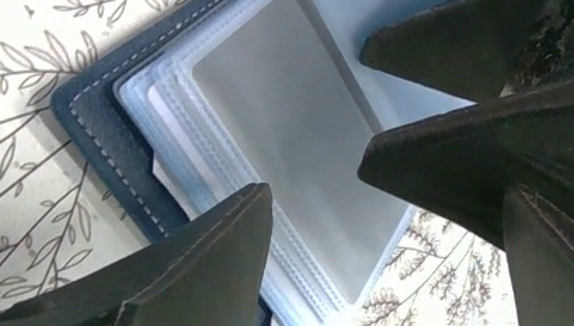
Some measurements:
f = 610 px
The 3D distance between the surface at (4, 117) and the surface at (136, 77) comes to 2.8 cm.
Of the surface at (3, 173) and the surface at (556, 285), the one sitting further away is the surface at (3, 173).
The surface at (136, 77) has a depth from the camera of 14.8 cm.
Looking through the camera, the surface at (4, 117) is about 14.3 cm away.
The estimated depth of the surface at (20, 214) from the camera is 14.4 cm.
